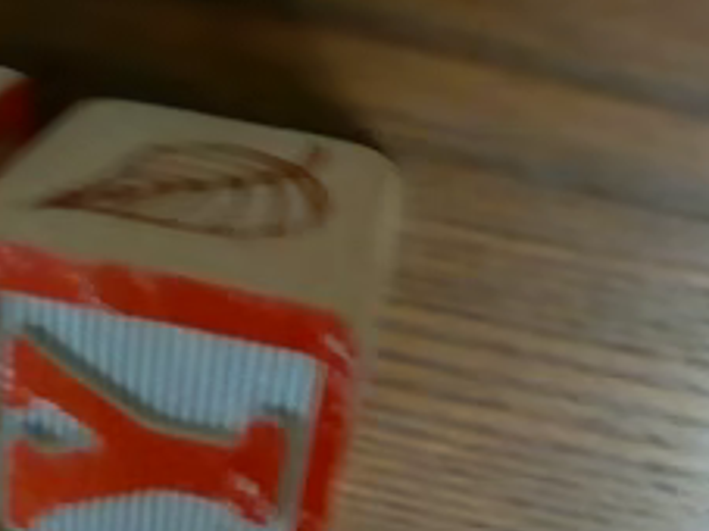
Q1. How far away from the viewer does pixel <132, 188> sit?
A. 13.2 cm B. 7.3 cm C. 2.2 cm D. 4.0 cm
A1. B. 7.3 cm

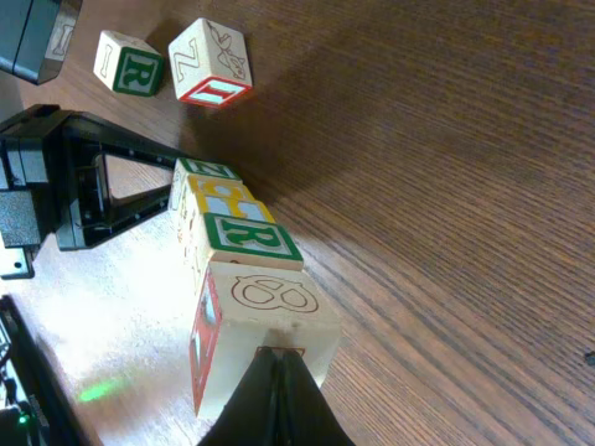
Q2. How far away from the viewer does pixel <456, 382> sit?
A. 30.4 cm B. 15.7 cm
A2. B. 15.7 cm

